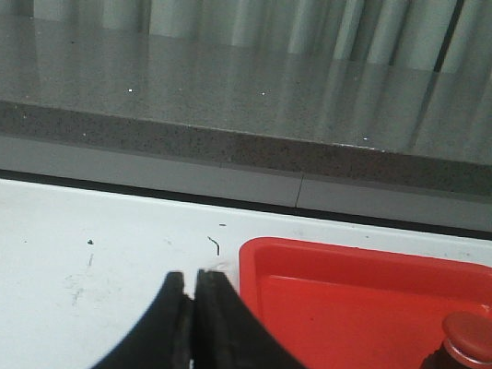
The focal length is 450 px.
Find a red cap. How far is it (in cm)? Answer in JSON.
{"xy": [468, 341], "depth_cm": 26.2}
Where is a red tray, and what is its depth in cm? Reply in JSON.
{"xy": [357, 314], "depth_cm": 39.4}
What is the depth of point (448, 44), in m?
1.069
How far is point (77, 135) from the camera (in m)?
0.524
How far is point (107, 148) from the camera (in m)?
0.531
